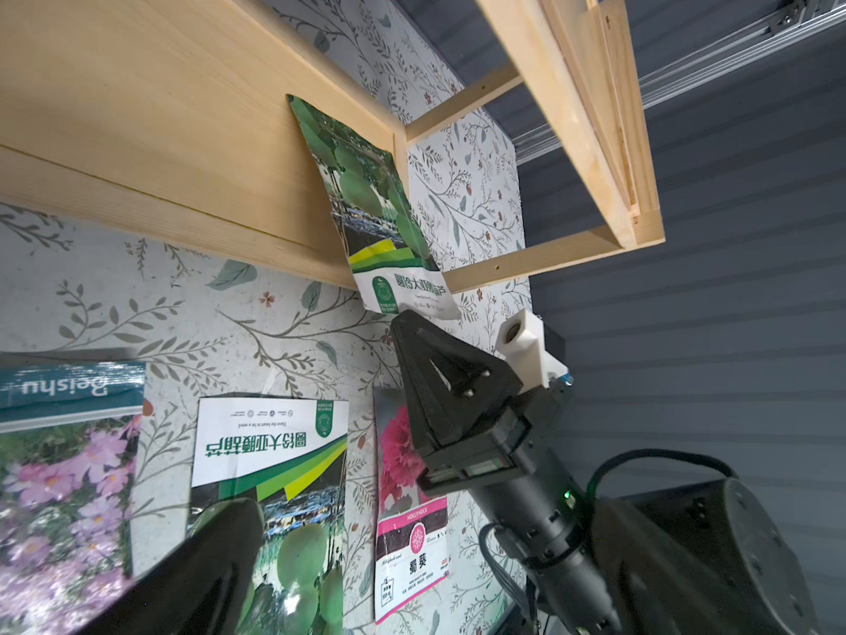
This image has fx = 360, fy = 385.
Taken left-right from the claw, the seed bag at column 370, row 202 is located 3.9 cm left.
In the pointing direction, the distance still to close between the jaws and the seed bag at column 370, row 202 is 21.8 cm.
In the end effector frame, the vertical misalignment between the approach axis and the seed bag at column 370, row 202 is 3.8 cm up.
